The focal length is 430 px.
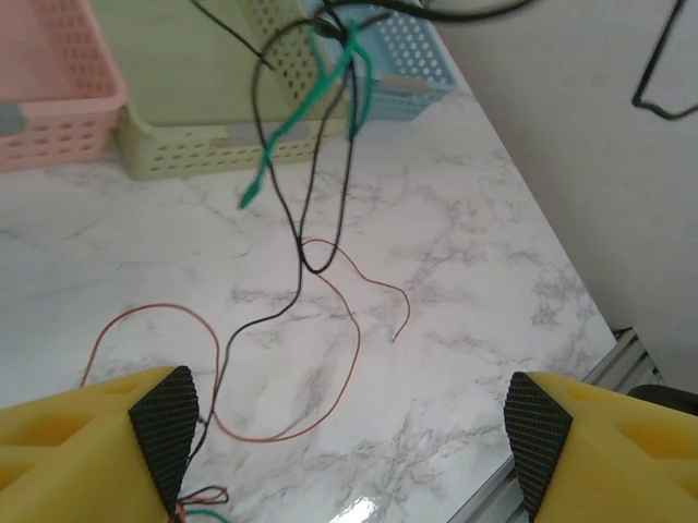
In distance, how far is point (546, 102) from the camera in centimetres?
72.8

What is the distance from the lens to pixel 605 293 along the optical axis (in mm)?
732

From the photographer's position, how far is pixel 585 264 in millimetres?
746

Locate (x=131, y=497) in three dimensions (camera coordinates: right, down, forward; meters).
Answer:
(-0.038, 0.041, 0.073)

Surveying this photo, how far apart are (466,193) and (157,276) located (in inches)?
17.15

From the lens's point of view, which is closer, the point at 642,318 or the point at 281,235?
the point at 281,235

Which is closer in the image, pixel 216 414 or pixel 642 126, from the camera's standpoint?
pixel 216 414

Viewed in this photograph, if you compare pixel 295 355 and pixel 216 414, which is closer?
pixel 216 414

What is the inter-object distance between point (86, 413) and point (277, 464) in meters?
0.288

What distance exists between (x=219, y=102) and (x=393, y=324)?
0.290m

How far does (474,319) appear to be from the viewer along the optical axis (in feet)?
1.679

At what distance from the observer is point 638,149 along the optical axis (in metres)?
0.647

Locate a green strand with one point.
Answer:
[300, 111]

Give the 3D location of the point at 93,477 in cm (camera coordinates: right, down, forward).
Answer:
(-3.8, 3.2, 6.3)

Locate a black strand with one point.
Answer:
(317, 267)

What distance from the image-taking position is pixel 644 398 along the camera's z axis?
0.437 metres

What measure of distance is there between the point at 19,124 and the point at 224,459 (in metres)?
0.256

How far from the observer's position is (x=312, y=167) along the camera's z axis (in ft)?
1.544

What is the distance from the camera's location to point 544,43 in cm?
70.7
